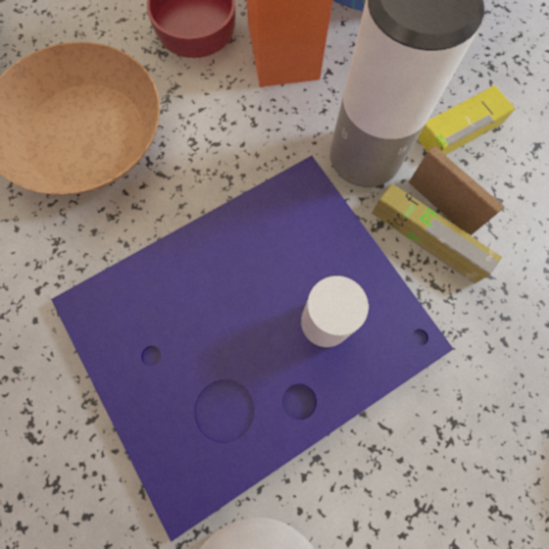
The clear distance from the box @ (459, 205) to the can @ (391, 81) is 1.0 centimeters.
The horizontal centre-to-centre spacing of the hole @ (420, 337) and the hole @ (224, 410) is 13.0 centimeters.
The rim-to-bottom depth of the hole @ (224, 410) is 0.3 centimeters.
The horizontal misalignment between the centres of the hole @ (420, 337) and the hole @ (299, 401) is 8.7 centimeters.
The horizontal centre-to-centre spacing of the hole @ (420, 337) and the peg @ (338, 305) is 6.0 centimeters.
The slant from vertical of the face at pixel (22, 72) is 28°.
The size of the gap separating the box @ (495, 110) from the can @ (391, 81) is 1.6 centimeters.
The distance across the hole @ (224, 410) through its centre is 3.6 centimeters.
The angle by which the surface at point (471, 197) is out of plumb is 1°.
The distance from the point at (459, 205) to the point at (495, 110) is 8.4 centimeters.
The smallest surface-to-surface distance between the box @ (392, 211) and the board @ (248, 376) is 1.3 centimeters.
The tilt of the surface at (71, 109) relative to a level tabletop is 0°.
